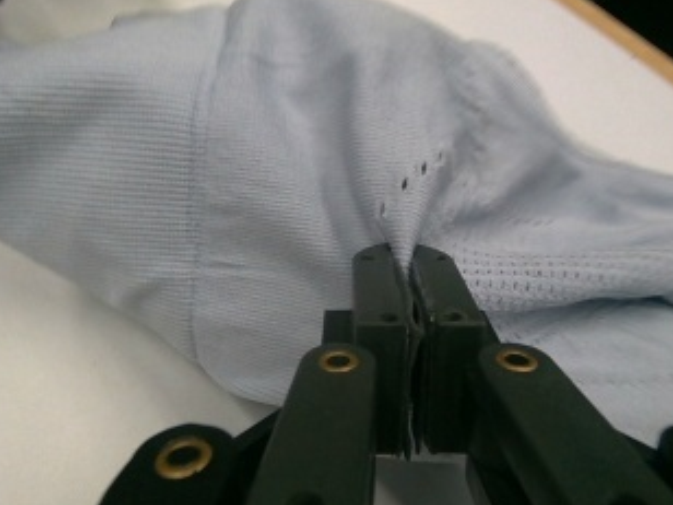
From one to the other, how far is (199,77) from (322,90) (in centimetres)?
3.4

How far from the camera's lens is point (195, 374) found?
0.461 feet

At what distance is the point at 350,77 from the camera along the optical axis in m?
0.12

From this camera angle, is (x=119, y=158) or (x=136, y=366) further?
(x=136, y=366)

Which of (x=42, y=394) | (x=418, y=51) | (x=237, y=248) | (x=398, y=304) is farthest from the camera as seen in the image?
(x=418, y=51)

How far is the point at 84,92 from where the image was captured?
9.4 centimetres

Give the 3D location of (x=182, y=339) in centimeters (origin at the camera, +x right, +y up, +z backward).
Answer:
(-3.8, -2.2, -11.9)

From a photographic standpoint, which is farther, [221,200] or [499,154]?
[499,154]

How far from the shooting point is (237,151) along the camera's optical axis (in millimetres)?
99

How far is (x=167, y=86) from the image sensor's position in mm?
97

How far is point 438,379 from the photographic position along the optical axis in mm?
76

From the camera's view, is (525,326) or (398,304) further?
(525,326)

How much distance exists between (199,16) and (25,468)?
120 millimetres

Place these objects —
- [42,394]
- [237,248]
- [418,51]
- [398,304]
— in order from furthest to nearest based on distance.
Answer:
[418,51]
[42,394]
[237,248]
[398,304]

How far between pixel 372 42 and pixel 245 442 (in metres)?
0.11

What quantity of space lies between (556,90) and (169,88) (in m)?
0.26

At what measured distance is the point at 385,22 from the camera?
14.3 centimetres

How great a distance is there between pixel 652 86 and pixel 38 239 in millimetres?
375

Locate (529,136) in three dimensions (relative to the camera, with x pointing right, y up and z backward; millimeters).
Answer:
(67, 40, -161)

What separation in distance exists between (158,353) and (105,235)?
0.179ft

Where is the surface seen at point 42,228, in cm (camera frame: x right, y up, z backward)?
(-6.1, 0.5, -10.2)

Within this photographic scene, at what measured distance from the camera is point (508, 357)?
0.224 ft

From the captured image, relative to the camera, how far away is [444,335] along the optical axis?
74 mm
